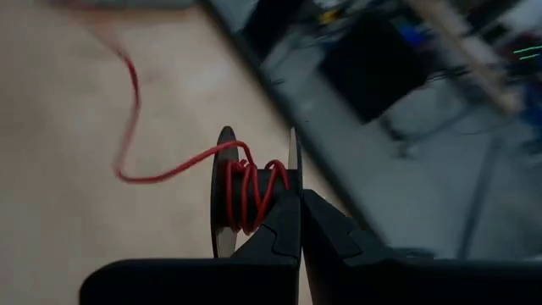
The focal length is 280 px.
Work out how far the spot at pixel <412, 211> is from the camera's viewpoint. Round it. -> Roughly 1.9 m.
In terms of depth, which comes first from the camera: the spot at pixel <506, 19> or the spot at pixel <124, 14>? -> The spot at pixel <124, 14>.
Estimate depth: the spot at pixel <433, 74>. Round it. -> Roughly 1.7 m.
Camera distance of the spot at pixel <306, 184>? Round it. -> Roughly 0.4 m.
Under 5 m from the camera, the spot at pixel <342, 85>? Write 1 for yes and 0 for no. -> 1
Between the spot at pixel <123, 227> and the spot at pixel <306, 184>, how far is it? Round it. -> Roughly 0.2 m.
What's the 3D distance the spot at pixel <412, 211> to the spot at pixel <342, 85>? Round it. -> Roughly 1.0 m.
